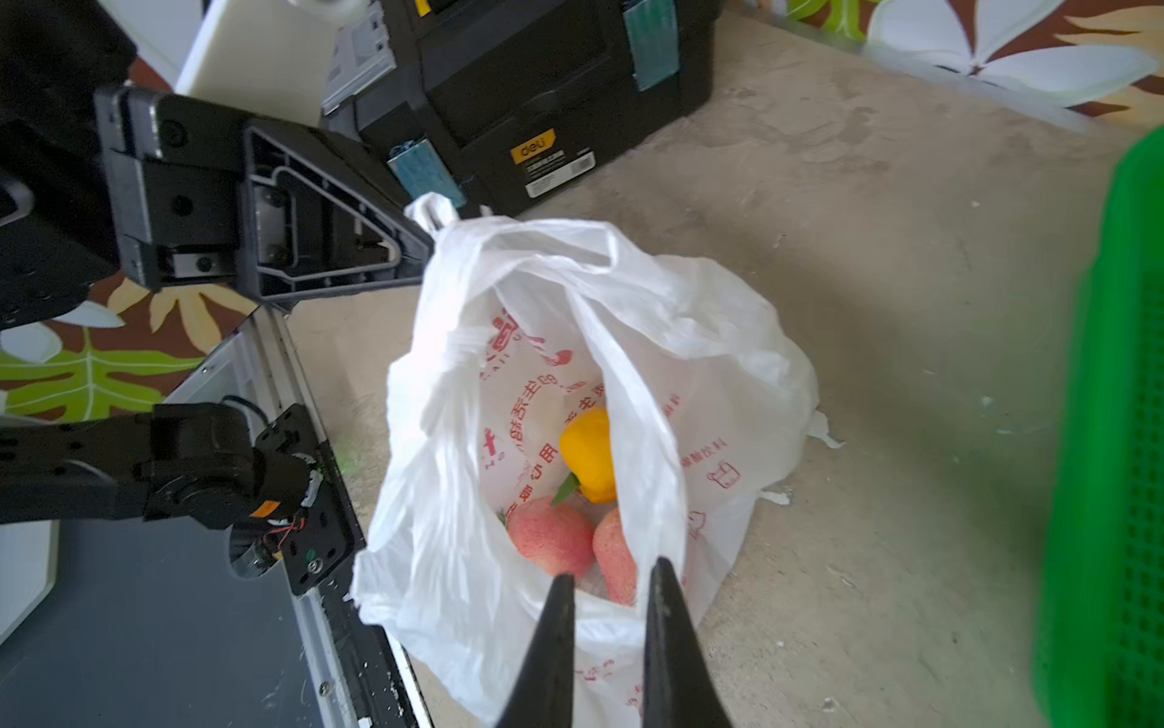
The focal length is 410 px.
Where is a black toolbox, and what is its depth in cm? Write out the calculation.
Position in the image: (523, 89)
Endpoints: (338, 107), (697, 107)
Size in pixels = 697 - 338 = 359 px
Real size ~ 37.3 cm
Depth = focal length * real size / size in pixels = 410 * 37.3 / 359 = 42.6 cm
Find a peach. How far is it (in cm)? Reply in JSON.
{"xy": [551, 532], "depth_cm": 29.6}
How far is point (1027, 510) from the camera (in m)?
0.27
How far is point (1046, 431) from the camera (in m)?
0.28
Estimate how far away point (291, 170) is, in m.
0.15
